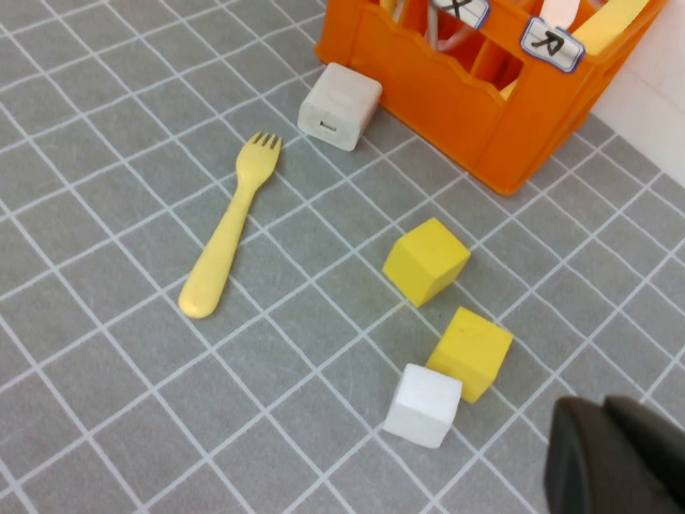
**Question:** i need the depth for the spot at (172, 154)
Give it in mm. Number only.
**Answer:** 450

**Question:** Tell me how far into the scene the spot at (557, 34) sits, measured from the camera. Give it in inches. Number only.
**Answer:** 15

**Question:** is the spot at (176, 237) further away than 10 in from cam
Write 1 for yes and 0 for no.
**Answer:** 1

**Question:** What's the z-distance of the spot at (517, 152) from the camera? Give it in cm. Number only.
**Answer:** 46

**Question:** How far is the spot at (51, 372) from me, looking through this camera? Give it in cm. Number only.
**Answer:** 36

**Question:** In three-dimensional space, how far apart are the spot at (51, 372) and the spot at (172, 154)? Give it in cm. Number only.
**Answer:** 17

